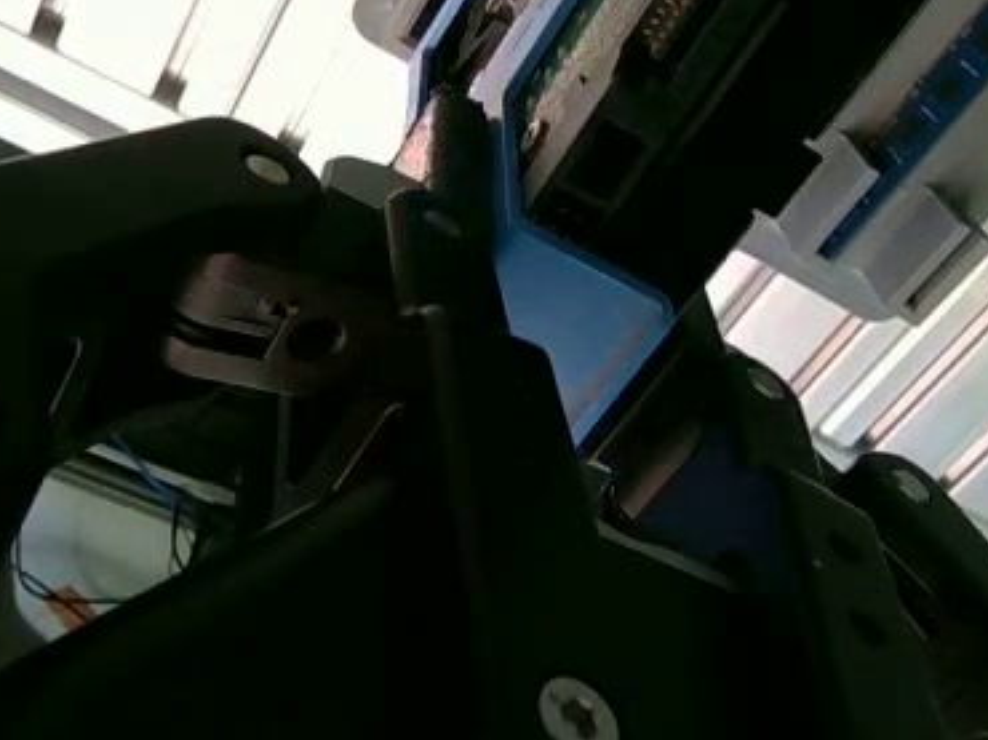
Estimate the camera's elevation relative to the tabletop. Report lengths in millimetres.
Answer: About 309 millimetres
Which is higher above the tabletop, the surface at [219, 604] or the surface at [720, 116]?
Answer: The surface at [219, 604]
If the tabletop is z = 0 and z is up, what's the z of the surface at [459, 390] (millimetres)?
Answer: About 240 millimetres
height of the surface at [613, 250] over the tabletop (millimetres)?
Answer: About 197 millimetres
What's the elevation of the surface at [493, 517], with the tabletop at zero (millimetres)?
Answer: About 253 millimetres
